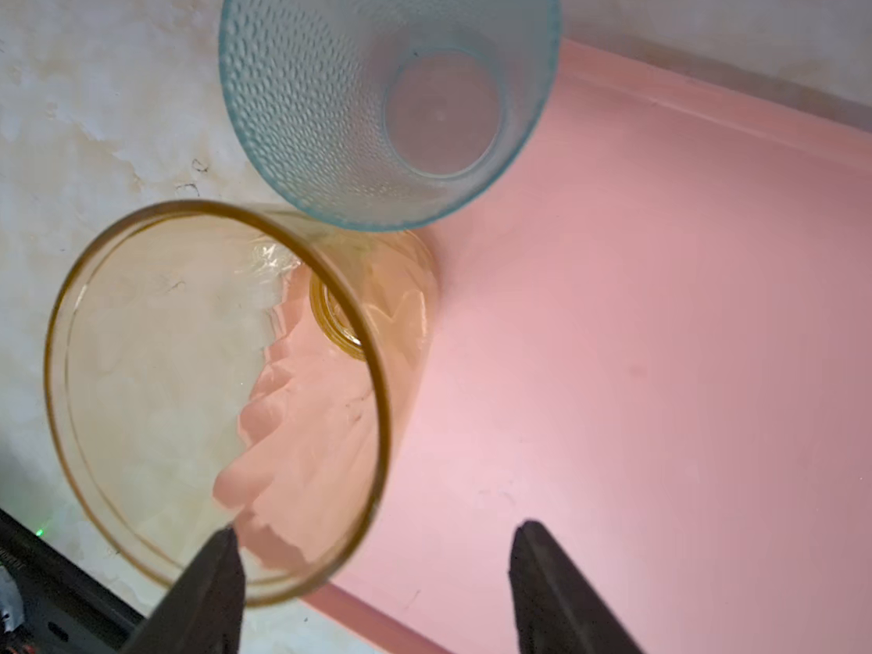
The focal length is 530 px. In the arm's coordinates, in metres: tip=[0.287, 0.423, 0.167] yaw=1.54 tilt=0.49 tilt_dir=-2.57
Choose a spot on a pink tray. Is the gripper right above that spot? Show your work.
Pink tray: pixel (790, 363)
Going straight down, the gripper lands at: (383, 527)
Gap right in the picture ≈ 0.125 m
Gap up in the picture ≈ 0.003 m
Picture right, in the arm's axes = (cos(yaw), sin(yaw)) = (cos(1.54), sin(1.54)) = (0.031, 1.000)
Picture up, in the arm's axes = (-sin(yaw), cos(yaw)) = (-1.000, 0.031)
Move = gap right × picture right + gap up × picture up = 0.125 × (0.031, 1.000) + 0.003 × (-1.000, 0.031) = (0.001, 0.125) m
Goal = tip + move = (0.287, 0.423) + (0.001, 0.125) = (0.288, 0.548) m
Distance to move = √(0.001² + 0.125²) = 0.125 m
Lined up (within 0.02 m)? 0.125 ≥ 0.02, so no
